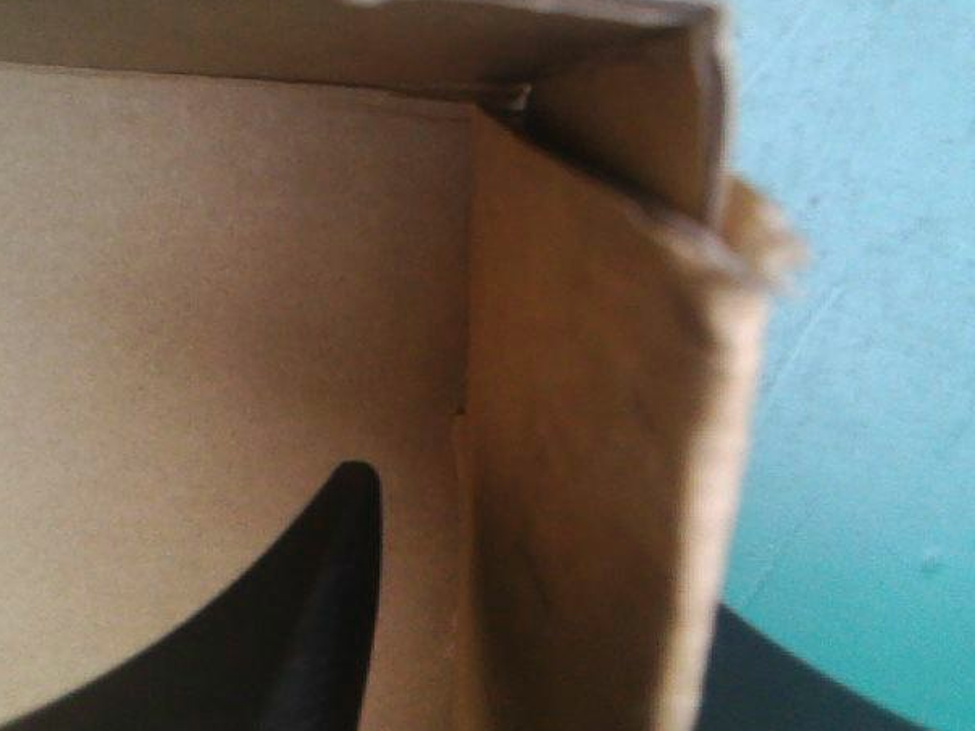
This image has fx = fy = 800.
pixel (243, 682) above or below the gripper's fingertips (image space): below
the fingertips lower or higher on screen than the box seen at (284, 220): lower
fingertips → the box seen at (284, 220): 6.3cm
